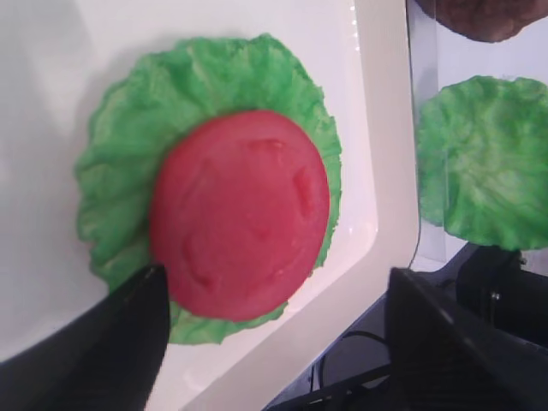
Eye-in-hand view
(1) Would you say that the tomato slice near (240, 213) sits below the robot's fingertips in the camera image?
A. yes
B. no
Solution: B
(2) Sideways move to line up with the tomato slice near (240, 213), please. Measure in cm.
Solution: 1.3 cm to the left.
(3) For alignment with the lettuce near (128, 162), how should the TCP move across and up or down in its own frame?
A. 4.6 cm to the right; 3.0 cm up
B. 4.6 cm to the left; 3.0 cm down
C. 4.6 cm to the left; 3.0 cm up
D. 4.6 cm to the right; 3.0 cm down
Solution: C
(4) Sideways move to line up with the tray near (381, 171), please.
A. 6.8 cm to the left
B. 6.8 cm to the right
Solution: B
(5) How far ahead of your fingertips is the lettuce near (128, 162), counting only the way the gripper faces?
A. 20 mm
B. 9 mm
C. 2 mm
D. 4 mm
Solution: A
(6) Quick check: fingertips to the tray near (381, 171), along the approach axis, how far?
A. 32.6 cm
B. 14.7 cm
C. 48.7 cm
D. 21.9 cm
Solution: B
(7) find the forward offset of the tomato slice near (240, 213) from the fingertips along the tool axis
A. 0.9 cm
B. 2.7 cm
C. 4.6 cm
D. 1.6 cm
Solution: B
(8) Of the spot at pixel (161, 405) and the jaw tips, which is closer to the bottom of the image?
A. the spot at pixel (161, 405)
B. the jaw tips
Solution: A
